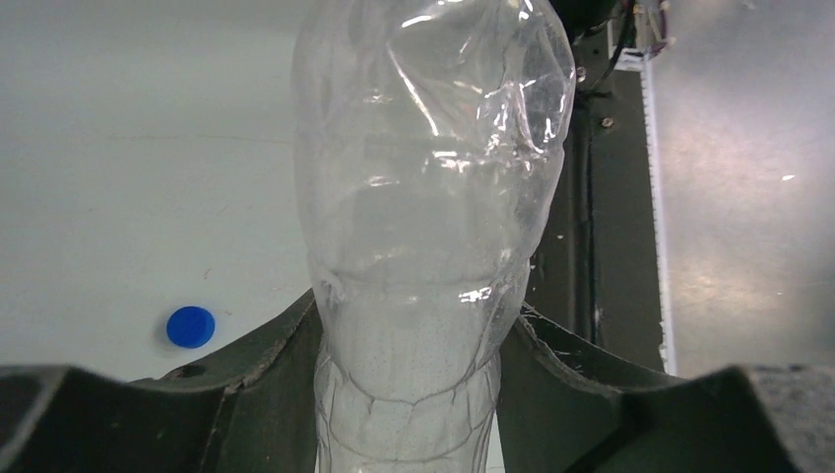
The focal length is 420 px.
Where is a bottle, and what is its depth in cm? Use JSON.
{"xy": [433, 79], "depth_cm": 7.7}
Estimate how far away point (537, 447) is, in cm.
8.7
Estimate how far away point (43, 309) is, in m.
0.306
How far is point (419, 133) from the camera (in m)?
0.078
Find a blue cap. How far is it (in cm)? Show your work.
Pixel: (189, 327)
Opposite edges: (190, 306), (190, 348)
Apparent size = 348 - 306 = 42 px
Actual size ≈ 2.9 cm
Distance from the camera = focal length · actual size / apparent size = 420 · 2.9 / 42 = 29.0 cm
